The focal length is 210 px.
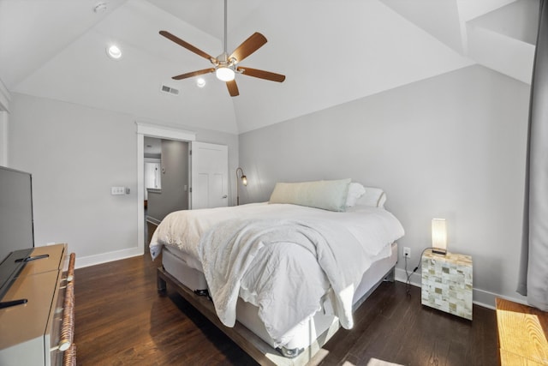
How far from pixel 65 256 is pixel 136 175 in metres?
2.28

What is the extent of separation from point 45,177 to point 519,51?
200 inches

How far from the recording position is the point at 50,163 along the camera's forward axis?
2.89 meters

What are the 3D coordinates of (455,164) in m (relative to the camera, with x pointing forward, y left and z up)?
(2.25, -1.91, 0.20)

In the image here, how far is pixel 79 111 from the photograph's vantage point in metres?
3.10

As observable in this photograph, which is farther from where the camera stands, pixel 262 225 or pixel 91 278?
pixel 91 278

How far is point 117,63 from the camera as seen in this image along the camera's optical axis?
302cm

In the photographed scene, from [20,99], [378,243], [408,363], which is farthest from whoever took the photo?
[20,99]

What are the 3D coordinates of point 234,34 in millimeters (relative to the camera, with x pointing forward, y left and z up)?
(3242, 606, 2254)

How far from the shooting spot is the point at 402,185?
8.57 feet

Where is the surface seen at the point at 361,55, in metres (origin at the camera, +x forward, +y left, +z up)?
(2.59, -1.07, 1.55)

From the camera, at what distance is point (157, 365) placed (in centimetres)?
140

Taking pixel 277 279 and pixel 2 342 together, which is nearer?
pixel 2 342

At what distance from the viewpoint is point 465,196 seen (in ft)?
7.21

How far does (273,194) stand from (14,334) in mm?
2751

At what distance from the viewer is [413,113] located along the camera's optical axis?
2.54 m

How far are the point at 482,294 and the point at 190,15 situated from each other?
4758 mm

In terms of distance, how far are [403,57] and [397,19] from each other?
0.40 meters

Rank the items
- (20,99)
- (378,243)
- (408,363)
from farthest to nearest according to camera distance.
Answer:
(20,99), (378,243), (408,363)

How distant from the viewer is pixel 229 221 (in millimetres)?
1708

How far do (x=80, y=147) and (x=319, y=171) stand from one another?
3.59 m

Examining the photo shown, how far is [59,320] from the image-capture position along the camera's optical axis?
0.95 m
